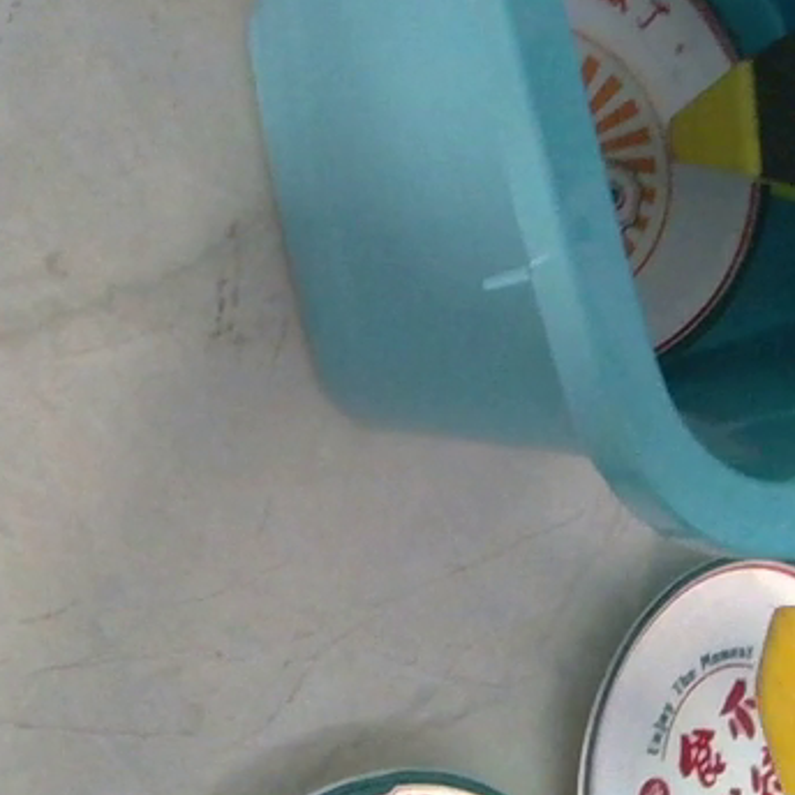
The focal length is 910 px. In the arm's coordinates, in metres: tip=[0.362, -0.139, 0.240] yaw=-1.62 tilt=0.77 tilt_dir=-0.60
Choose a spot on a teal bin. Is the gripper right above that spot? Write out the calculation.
Teal bin: pixel (470, 174)
Going straight down, the gripper lands at: (56, 542)
Offset right in the picture ~ 0.061 m
Offset up in the picture ~ 0.082 m
Picture right, in the arm's axes = (cos(yaw), sin(yaw)) = (cos(-1.62), sin(-1.62)) = (-0.049, -0.999)
Picture up, in the arm's axes = (-sin(yaw), cos(yaw)) = (0.999, -0.049)
Move = offset right * picture right + offset up * picture up = 0.061 * (-0.049, -0.999) + 0.082 * (0.999, -0.049) = (0.079, -0.065) m
Target = tip + move = (0.362, -0.139) + (0.079, -0.065) = (0.441, -0.204) m
Length of the move = sqrt(0.079**2 + (-0.065)**2) = 0.102 m
Lined up (within 0.02 m)? 0.102 >= 0.02, so no
